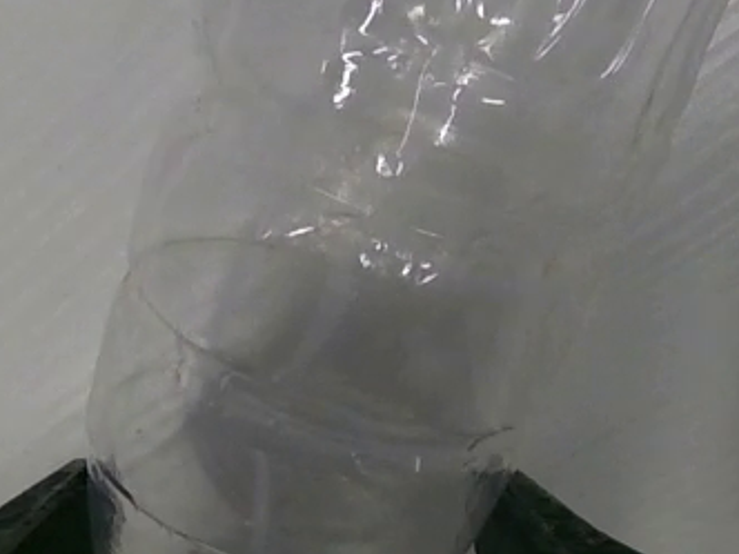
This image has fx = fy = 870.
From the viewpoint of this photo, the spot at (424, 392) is 0.15 metres away.
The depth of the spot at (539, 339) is 0.15 metres.
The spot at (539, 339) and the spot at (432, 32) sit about 0.06 metres from each other.
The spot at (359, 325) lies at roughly 0.15 metres from the camera.
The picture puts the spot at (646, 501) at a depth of 0.15 metres.
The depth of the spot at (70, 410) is 0.17 metres.
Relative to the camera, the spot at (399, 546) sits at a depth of 0.15 metres.
